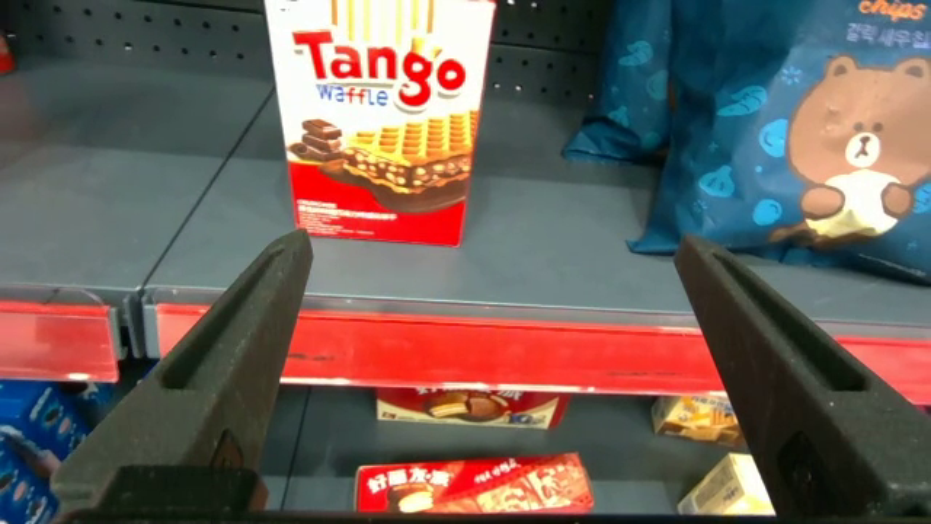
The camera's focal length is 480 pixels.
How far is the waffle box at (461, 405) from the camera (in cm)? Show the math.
Actual span ≈ 27.3 cm
Opposite edges: (376, 401), (564, 411)
Span in pixels = √((564 - 376)² + (411 - 401)²) = 188 px
Distance from the camera = focal length × actual span / span in pixels = 480 × 27.3 / 188 = 69.7 cm
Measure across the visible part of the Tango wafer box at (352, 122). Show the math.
Actual span ≈ 10.9 cm
Opposite edges: (282, 122), (477, 122)
Span in pixels = 477 - 282 = 195 px
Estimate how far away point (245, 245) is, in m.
0.30
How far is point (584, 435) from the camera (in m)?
0.72
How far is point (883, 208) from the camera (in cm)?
29.0
